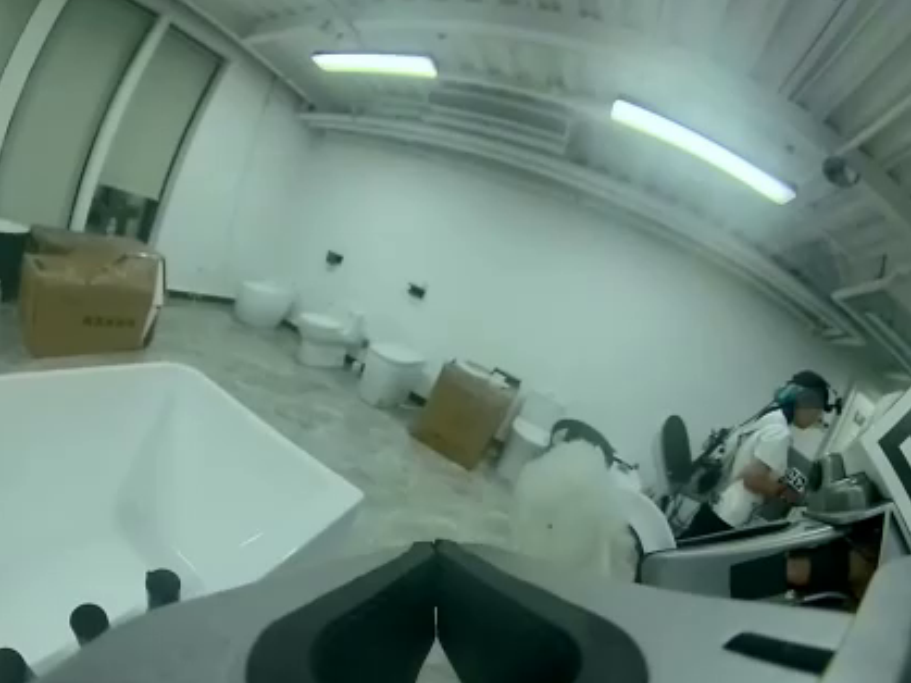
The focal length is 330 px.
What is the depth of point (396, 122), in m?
2.96
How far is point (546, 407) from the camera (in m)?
2.68
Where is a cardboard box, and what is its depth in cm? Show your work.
Pixel: (464, 414)
Opposite edges: (430, 396), (497, 429)
Apparent size = √((497 - 430)² + (429 - 396)²) = 75 px
Physical size ≈ 55.6 cm
Depth = focal length × physical size / apparent size = 330 × 55.6 / 75 = 244.6 cm
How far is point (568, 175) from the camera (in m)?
2.42
